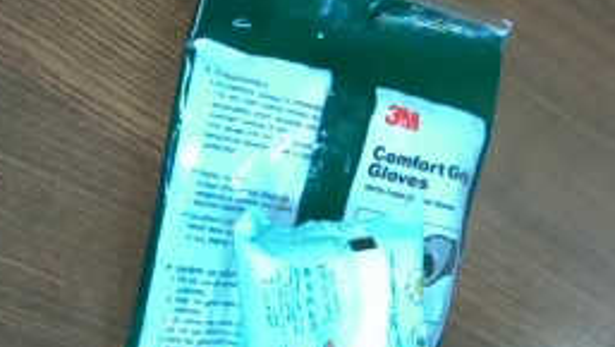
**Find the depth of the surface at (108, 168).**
27 centimetres.

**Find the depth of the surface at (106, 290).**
27 centimetres.

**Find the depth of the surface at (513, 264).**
35 centimetres.

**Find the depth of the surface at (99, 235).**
27 centimetres.

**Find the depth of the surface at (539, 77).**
35 centimetres.

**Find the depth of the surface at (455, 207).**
32 centimetres.

